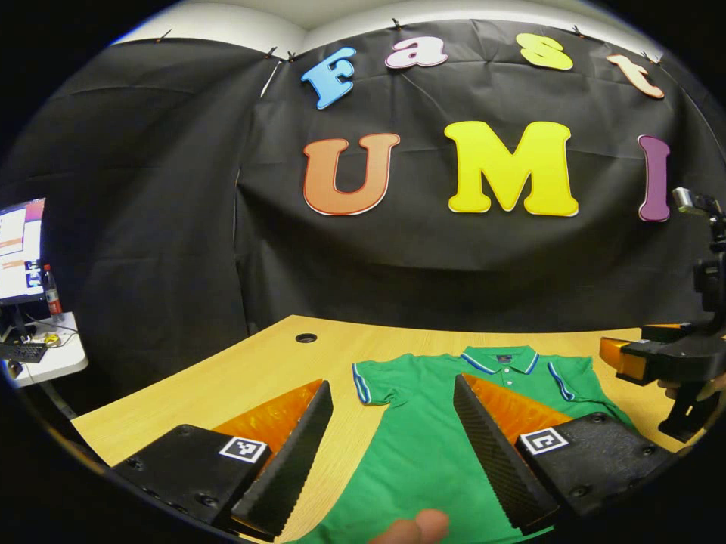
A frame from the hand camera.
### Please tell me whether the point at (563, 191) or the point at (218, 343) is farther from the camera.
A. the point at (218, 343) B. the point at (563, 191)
A. the point at (218, 343)

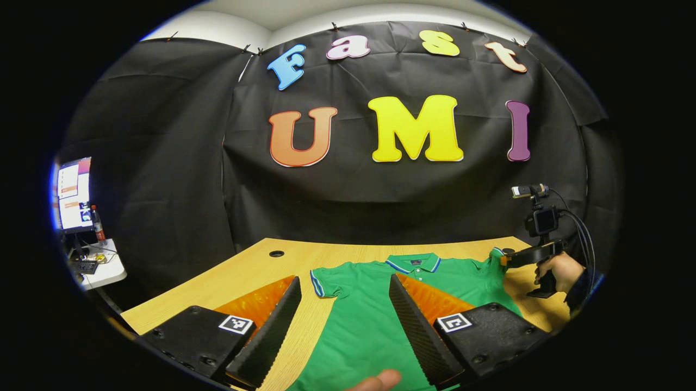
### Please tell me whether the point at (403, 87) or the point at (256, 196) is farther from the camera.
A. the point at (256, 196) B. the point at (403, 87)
A. the point at (256, 196)

